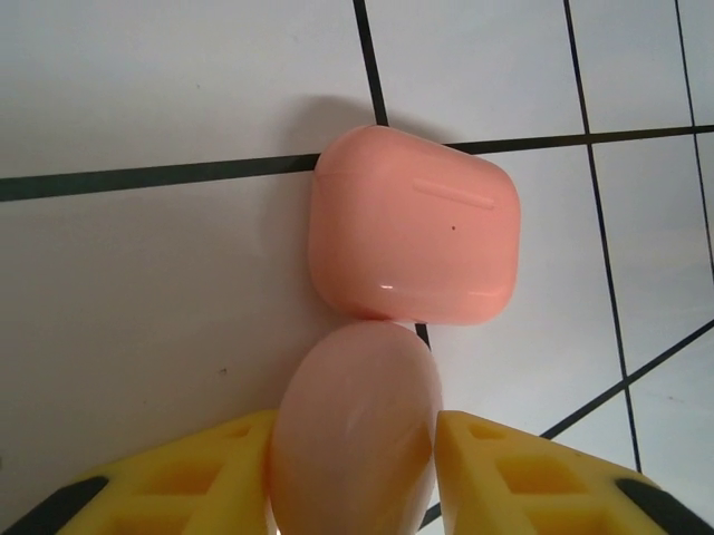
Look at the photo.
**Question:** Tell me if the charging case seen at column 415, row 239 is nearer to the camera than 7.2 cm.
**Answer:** no

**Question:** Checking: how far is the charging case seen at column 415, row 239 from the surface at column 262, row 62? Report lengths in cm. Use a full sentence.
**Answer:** The charging case seen at column 415, row 239 and the surface at column 262, row 62 are 5.4 cm apart.

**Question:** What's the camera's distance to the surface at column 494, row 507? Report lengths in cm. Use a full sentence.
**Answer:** Seen from the camera, the surface at column 494, row 507 lies at a depth of 5.7 cm.

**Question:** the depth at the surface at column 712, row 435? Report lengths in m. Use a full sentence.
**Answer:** Looking through the camera, the surface at column 712, row 435 is about 0.221 m away.

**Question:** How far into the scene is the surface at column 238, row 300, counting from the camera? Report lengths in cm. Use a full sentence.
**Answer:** The surface at column 238, row 300 has a depth from the camera of 9.6 cm.

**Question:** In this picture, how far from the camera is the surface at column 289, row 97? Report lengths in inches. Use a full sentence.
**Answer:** The camera is separated from the surface at column 289, row 97 by 4.1 in.

